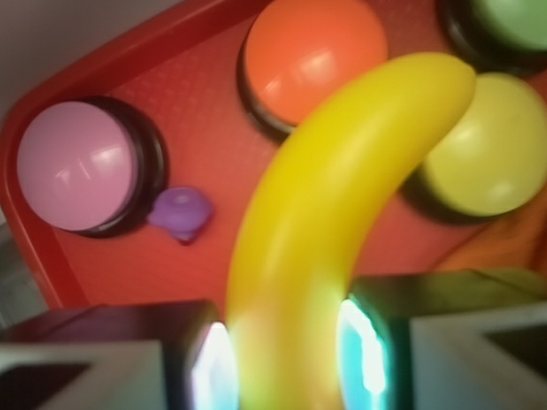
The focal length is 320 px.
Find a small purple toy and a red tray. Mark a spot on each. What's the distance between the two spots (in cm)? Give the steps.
Small purple toy: pixel (181, 210), depth ≈ 17.3 cm
Red tray: pixel (171, 67), depth ≈ 18.7 cm
Gap in the image plane ≈ 8.8 cm
Depth gap = 18.7 - 17.3 = 1.4 cm
Distance = sqrt(gap in the image plane^2 + depth gap^2) = sqrt(8.8^2 + 1.4^2) = 8.9 cm
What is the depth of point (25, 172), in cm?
16.1
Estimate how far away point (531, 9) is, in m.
0.15
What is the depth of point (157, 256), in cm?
19.5
